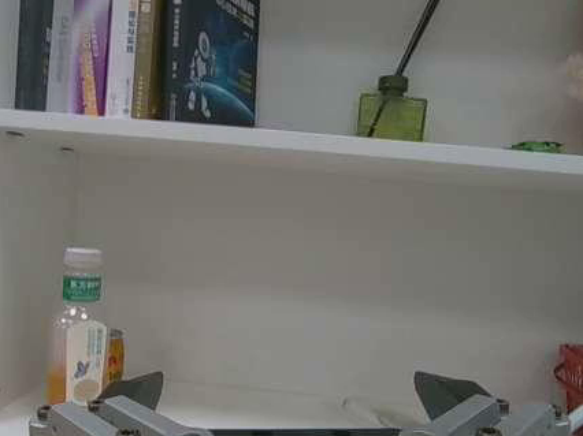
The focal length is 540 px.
[INFO] foreground pick, the surface at (2, 427) vs the surface at (221, 230): The surface at (2, 427)
[INFO] farther of the surface at (18, 276) and the surface at (73, 193): The surface at (73, 193)
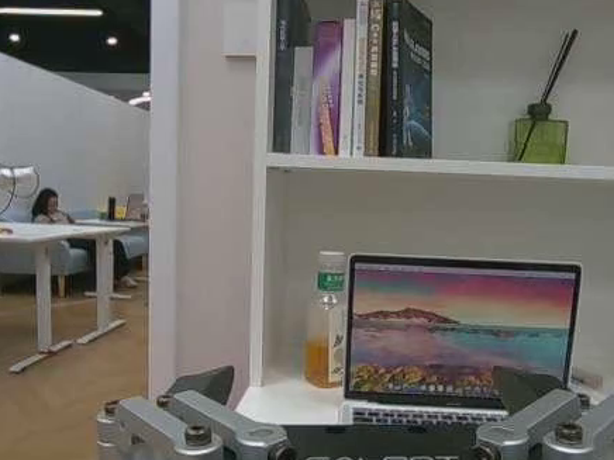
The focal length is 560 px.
[INFO] foreground pick, the surface at (61, 438) vs the surface at (233, 230): The surface at (233, 230)
[INFO] farther of the surface at (493, 343) and the surface at (403, 78): The surface at (403, 78)
